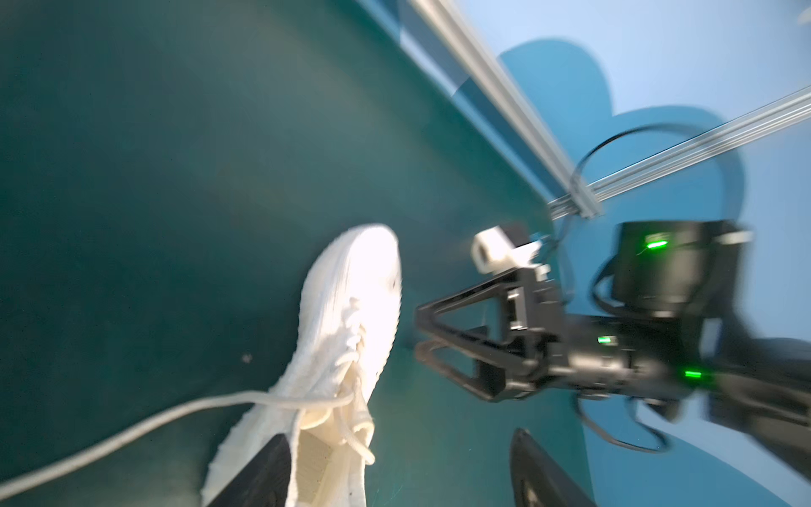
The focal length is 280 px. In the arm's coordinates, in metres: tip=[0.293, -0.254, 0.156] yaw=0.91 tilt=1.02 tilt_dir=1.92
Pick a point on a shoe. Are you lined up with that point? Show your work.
Shoe: pixel (346, 307)
Spot straight below the gripper: (291, 418)
Gap right in the image ≈ 0.038 m
Gap up in the image ≈ 0.065 m
Image right, in the arm's axes = (cos(yaw), sin(yaw)) = (cos(0.91), sin(0.91)) = (0.614, 0.790)
Image up, in the arm's axes = (-sin(yaw), cos(yaw)) = (-0.790, 0.614)
Move = gap right × image right + gap up × image up = 0.038 × (0.614, 0.790) + 0.065 × (-0.790, 0.614) = (-0.028, 0.070) m
Goal = tip + move = (0.293, -0.254) + (-0.028, 0.070) = (0.265, -0.184) m
Length of the move = √((-0.028)² + 0.070²) = 0.075 m
Lined up (within 0.02 m)? 0.075 ≥ 0.02, so no
